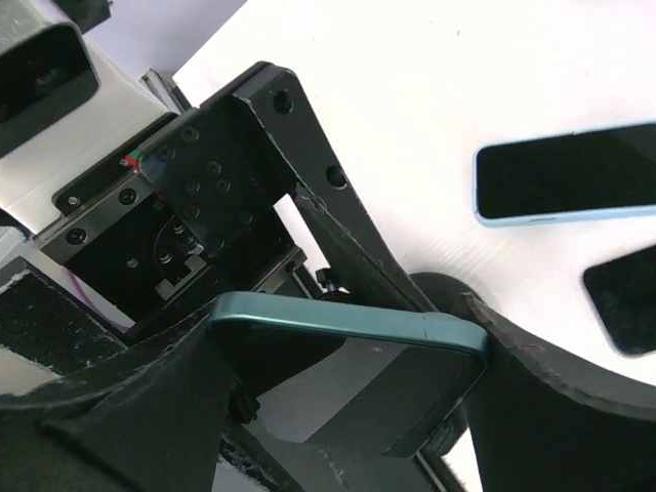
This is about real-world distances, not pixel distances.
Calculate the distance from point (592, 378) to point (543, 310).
283 mm

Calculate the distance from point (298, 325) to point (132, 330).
78 mm

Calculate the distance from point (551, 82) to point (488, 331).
359 mm

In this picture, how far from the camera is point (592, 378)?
76 mm

